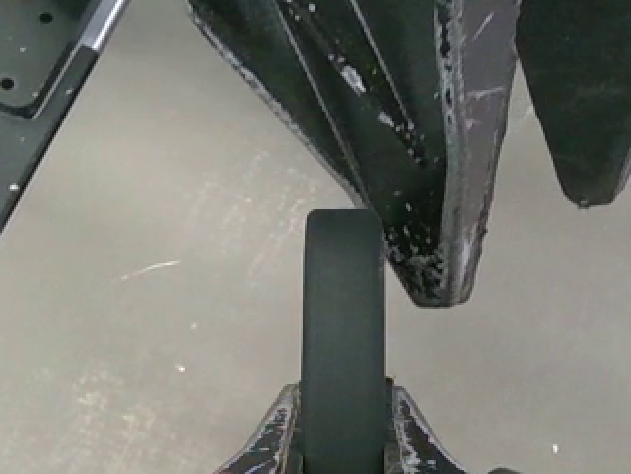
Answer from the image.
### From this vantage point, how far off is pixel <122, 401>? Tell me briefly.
Somewhere near 35.4 cm.

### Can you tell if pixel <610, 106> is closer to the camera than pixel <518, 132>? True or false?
True

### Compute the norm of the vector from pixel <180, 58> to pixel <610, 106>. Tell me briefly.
29.0 cm or so.

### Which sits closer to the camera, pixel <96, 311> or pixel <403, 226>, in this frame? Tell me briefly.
Pixel <403, 226>, it seems.

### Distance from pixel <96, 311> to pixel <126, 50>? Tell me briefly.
Just about 13.7 cm.

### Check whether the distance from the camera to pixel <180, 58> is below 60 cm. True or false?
True

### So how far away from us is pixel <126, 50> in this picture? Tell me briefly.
About 41.3 cm from the camera.

